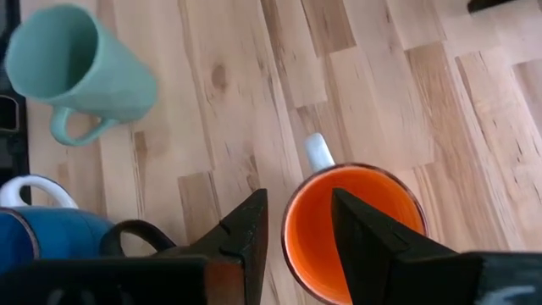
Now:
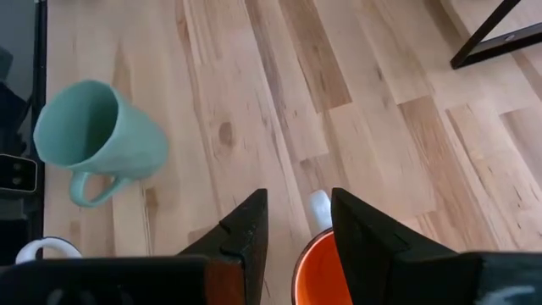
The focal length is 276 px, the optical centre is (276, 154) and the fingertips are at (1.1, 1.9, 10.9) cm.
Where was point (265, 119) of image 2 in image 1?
[261, 62]
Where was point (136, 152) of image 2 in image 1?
[120, 89]
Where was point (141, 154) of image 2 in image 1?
[125, 92]
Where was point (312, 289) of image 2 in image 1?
[301, 223]
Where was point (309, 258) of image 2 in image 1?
[300, 200]
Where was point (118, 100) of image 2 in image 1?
[99, 30]
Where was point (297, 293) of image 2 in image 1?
[287, 235]
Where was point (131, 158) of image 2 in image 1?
[115, 95]
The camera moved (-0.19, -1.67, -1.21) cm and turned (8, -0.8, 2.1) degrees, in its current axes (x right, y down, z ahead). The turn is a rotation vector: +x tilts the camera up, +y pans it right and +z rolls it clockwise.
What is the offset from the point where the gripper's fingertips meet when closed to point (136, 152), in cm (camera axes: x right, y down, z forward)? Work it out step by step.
Match in image 1: (120, 89)
Lens distortion: small
Corrected for the turn = (120, 89) rotated by (-8, 0.8, -2.1) degrees = (127, 134)
Shift in y = 134 - 152 = -18 px
Pixels from centre = 134 - 154 = -20 px
Depth = (focal length * move down - pixels from centre * move ahead) / shift = (276 * (-1.67) - (-20) * (-1.21)) / (-18) = (-460.92 - 24.2) / (-18) = -485.12 / (-18) = 27.0 cm
Right of the camera = (x - centre x) * depth / focal length = (136 - 276) * 27.0 / 276 = -13.7 cm
Down from the camera = (y - centre y) * depth / focal length = (152 - 154) * 27.0 / 276 = -0.2 cm
From the fingertips = (right, down, depth) - fingertips = (-13.7, -0.2, 27.0) - (1.1, 1.9, 10.9) = (-14.8, -2.1, 16.1) cm
Would closing now pinch that exact spot? no
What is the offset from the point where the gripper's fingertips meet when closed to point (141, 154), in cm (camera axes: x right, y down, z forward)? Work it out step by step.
Match in image 1: (125, 92)
Lens distortion: small
Corrected for the turn = (125, 92) rotated by (-8, 0.8, -2.1) degrees = (131, 137)
Shift in y = 137 - 154 = -17 px
Pixels from centre = 137 - 154 = -17 px
Depth = (focal length * move down - pixels from centre * move ahead) / shift = (276 * (-1.67) - (-17) * (-1.21)) / (-17) = (-460.92 - 20.57) / (-17) = -481.49 / (-17) = 28.3 cm
Right of the camera ≈ -14.1 cm
Down from the camera ≈ 0.1 cm
From the fingertips = (right, down, depth) - fingertips = (-14.1, 0.1, 28.3) - (1.1, 1.9, 10.9) = (-15.2, -1.8, 17.4) cm
Would closing now pinch that exact spot? no
